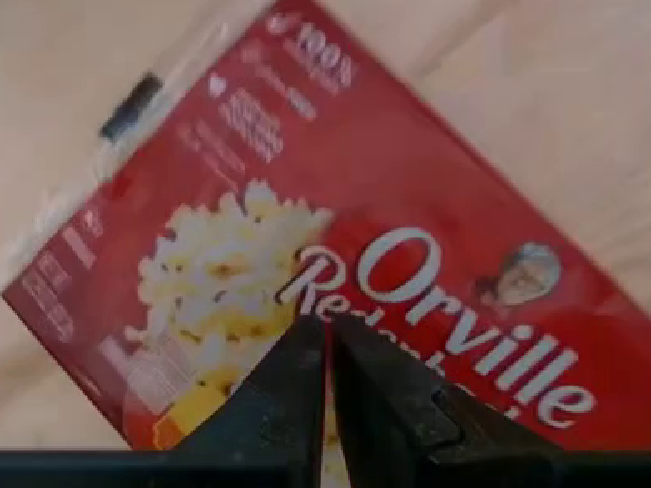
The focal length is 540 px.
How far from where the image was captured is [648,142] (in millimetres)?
130

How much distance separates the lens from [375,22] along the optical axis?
135 mm

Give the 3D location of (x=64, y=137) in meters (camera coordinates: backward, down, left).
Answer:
(-0.139, -0.029, 0.070)

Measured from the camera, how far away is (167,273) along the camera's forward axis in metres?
0.120

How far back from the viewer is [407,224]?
0.384 feet

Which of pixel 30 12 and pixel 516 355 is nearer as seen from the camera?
pixel 516 355

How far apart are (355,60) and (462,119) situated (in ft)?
0.102

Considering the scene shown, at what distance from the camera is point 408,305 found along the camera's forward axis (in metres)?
0.116

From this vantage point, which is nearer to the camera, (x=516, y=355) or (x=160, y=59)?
(x=516, y=355)

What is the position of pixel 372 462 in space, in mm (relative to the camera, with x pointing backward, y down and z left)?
(-74, 30, -6)

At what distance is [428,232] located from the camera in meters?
0.117

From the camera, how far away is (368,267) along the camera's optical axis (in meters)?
0.117

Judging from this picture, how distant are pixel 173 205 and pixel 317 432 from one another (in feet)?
0.238

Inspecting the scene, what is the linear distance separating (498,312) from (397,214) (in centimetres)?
2.9

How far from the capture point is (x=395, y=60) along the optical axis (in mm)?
134

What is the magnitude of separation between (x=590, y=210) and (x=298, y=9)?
81 mm

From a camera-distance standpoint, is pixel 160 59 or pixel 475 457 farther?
pixel 160 59

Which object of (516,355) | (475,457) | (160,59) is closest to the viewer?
(475,457)

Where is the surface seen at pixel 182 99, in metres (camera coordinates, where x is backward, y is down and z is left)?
(-0.121, -0.033, 0.033)

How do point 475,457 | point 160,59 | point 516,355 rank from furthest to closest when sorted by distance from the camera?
point 160,59 > point 516,355 > point 475,457

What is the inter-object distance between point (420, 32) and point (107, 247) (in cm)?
9.1

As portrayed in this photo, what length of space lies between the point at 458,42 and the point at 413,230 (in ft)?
0.165

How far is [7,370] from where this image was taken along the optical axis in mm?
139
